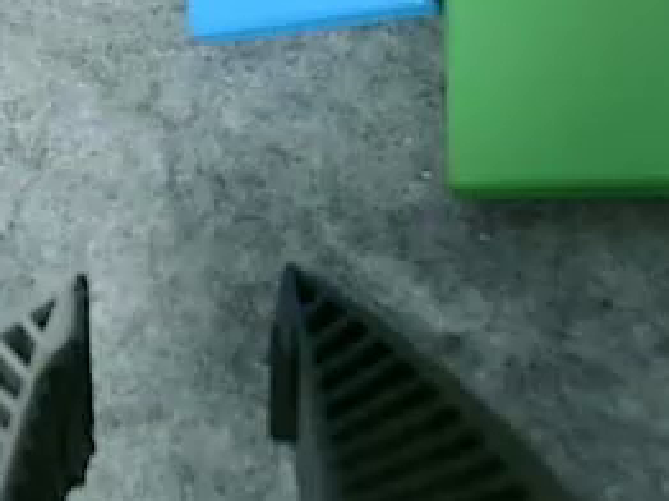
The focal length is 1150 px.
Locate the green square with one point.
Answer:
(598, 54)

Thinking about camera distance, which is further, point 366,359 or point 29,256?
point 29,256

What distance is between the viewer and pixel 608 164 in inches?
5.06

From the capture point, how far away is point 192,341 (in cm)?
14.0

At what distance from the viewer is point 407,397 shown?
108 mm

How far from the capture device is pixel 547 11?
13.2cm

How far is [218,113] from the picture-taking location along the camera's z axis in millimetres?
143

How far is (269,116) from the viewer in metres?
0.142

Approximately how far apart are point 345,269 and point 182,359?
0.022m

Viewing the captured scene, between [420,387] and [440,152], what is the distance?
0.126ft

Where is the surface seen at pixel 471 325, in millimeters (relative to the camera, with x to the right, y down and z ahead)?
(15, 8, 135)

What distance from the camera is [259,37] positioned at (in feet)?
0.471

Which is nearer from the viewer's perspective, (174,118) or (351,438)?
(351,438)

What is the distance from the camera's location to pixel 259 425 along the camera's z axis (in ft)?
0.452

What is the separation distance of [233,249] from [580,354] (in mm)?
41

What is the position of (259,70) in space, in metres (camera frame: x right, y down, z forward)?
(-0.009, -0.022, 0.143)

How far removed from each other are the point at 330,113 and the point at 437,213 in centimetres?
1.8
